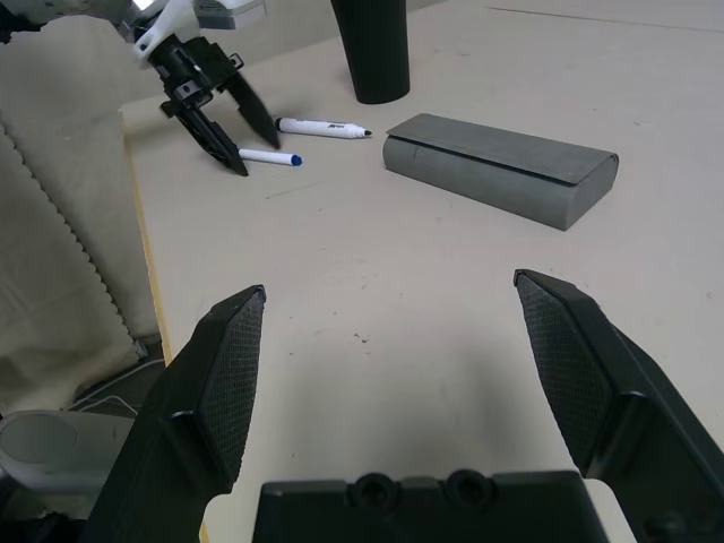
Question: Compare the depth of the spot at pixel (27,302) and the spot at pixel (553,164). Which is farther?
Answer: That would be the spot at pixel (27,302).

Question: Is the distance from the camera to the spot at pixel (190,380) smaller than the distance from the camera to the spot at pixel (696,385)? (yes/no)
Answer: yes

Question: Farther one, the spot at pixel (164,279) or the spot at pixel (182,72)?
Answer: The spot at pixel (182,72) is farther.

